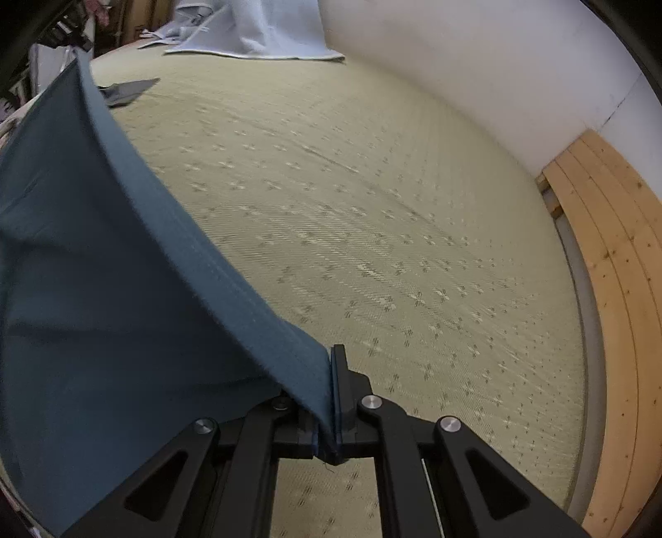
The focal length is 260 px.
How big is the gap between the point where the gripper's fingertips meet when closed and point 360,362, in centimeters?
8.9

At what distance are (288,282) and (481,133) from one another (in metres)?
0.998

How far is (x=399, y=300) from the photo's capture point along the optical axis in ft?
0.819

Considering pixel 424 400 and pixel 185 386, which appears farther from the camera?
pixel 424 400

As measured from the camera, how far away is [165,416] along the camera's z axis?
137mm

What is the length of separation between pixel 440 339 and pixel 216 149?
33.9cm

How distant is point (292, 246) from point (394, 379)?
0.503 ft

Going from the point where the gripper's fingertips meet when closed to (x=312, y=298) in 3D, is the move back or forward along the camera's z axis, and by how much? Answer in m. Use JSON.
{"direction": "forward", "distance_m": 0.091}

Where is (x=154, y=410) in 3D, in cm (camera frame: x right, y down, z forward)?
(-12.4, 8.9, 13.6)

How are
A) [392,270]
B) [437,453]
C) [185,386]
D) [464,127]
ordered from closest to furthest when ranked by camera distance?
[437,453] < [185,386] < [392,270] < [464,127]

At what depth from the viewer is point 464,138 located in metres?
0.580

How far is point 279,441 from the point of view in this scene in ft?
0.230

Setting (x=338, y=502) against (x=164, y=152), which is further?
(x=164, y=152)

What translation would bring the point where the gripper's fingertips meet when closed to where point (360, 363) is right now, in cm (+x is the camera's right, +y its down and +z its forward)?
(2.6, 2.9, 8.0)

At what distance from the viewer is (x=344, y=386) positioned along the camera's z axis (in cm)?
9.4

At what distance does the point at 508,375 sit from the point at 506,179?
0.606m

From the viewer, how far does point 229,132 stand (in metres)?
0.278

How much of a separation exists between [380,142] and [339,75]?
1.107 feet

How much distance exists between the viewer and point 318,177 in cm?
28.7

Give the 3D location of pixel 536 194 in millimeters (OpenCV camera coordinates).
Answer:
(783, -346, 675)

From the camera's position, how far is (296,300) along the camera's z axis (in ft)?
0.704

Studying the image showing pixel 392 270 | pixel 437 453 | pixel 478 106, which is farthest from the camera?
pixel 478 106

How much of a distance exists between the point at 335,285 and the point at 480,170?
1.763ft

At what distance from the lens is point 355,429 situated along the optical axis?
0.250 feet

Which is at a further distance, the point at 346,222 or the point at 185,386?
the point at 346,222

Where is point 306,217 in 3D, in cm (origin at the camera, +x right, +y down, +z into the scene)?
(-2.1, -7.1, 25.5)

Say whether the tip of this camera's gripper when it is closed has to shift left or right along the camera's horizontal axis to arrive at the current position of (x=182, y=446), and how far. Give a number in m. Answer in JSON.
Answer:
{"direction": "left", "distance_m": 0.045}
